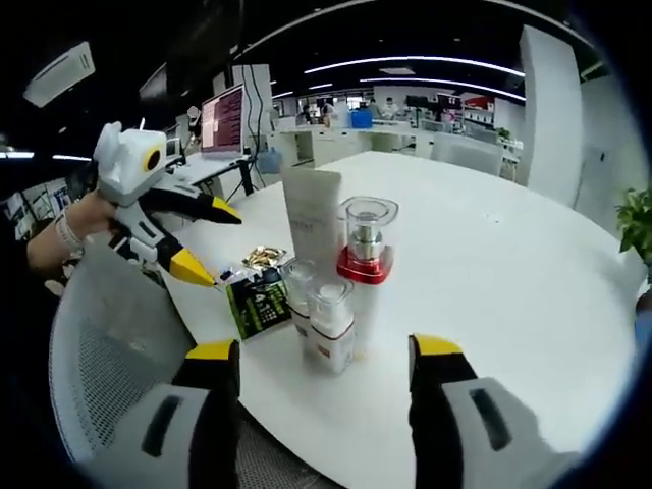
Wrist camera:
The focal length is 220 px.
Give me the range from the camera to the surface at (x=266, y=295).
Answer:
Its depth is about 292 millimeters.
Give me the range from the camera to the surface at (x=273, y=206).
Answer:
Its depth is about 563 millimeters.
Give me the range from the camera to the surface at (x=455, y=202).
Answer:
Its depth is about 509 millimeters.
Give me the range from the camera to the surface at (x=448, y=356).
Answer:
Its depth is about 76 millimeters.
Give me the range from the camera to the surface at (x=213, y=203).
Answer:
Its depth is about 241 millimeters.
